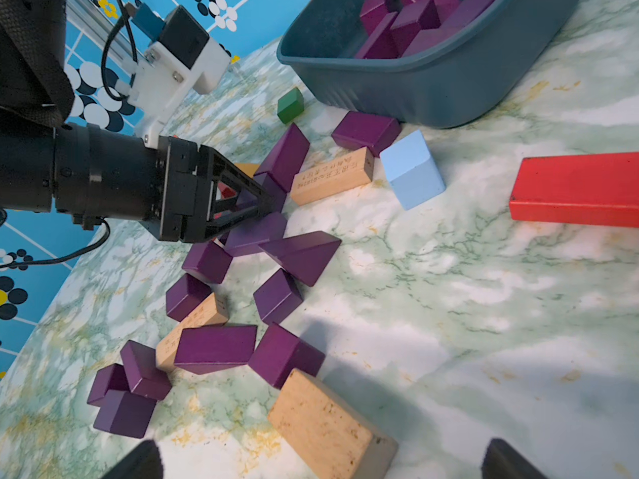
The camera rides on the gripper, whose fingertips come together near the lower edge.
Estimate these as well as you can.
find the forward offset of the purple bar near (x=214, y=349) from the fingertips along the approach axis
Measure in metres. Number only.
0.138
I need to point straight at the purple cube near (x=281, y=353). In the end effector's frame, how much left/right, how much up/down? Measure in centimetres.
1.9 left; 4.3 down
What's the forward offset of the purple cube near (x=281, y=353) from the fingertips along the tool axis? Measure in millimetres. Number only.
92
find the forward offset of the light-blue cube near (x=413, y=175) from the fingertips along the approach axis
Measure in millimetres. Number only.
151
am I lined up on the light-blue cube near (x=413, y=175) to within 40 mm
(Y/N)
N
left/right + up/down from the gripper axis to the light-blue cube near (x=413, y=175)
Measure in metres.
0.061 right; 0.040 up
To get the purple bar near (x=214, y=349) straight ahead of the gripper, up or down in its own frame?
down
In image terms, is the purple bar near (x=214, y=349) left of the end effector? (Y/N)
Y
